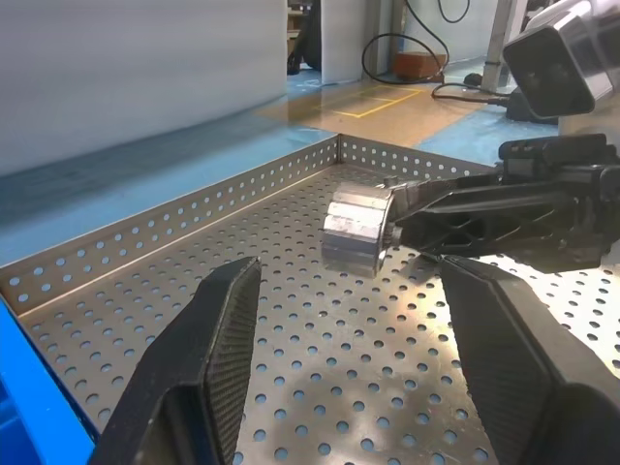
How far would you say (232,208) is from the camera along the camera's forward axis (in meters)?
0.396

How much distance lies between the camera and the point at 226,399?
0.068m

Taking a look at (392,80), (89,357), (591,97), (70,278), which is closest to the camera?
(591,97)

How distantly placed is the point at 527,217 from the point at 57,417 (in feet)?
0.641

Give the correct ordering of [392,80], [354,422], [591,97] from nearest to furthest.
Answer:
[591,97] → [354,422] → [392,80]

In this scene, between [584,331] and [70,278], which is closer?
[584,331]

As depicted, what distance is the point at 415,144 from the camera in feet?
1.873

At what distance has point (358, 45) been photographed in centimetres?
100.0

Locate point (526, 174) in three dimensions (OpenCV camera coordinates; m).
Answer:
(0.099, -0.029, 0.173)

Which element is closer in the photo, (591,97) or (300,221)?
(591,97)

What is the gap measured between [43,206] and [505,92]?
92.7 centimetres

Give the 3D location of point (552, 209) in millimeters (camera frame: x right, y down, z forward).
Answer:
(98, -11, 151)

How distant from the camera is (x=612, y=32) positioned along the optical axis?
0.154 meters

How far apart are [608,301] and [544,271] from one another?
0.454ft

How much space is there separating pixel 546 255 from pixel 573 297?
0.141 m

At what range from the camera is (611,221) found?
5.99 inches

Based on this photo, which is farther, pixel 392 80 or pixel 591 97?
pixel 392 80

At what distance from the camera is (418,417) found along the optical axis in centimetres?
19.6

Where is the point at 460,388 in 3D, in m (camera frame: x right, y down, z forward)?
(0.083, 0.084, 0.208)

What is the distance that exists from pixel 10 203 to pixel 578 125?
0.526m

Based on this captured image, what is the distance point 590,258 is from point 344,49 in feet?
3.120

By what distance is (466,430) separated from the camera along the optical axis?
0.187 metres

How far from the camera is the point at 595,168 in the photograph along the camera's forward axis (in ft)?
0.490
